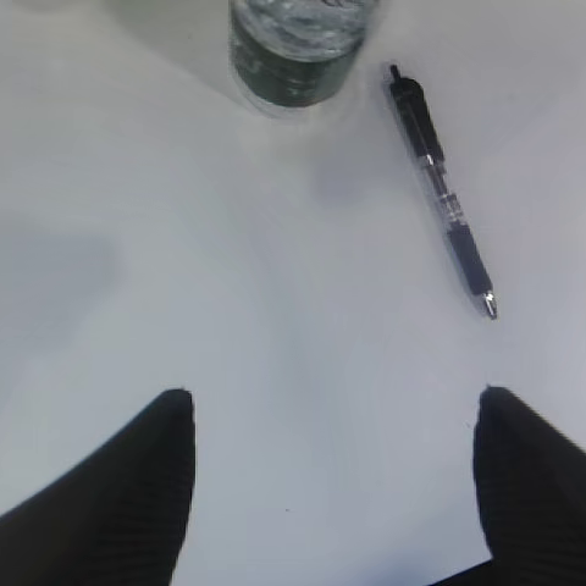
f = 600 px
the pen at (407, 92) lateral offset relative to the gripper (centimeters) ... right 3.9
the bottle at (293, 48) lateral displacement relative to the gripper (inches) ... left 0.6
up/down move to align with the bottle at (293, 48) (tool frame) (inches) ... up 2.8
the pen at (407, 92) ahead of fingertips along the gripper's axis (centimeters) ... 22.6
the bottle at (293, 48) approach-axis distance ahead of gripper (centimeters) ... 13.5
